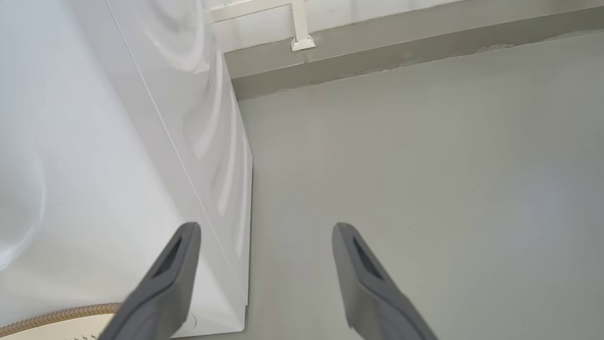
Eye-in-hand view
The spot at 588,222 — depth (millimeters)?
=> 555 millimeters.
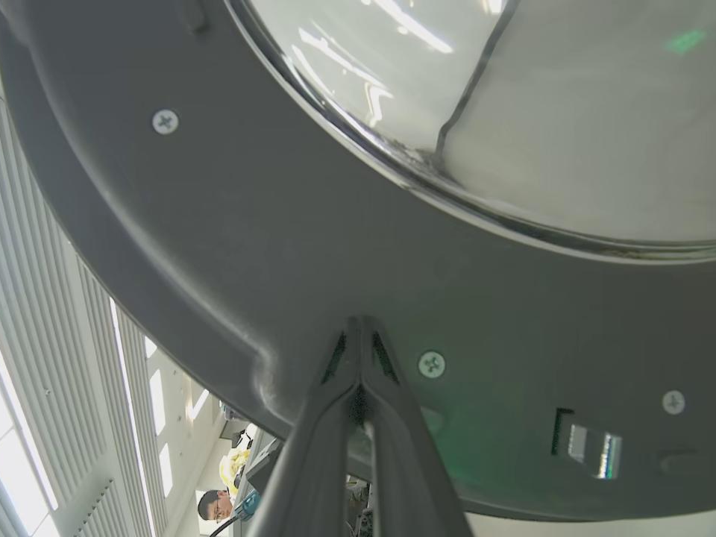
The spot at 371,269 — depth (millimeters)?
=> 115 millimeters.
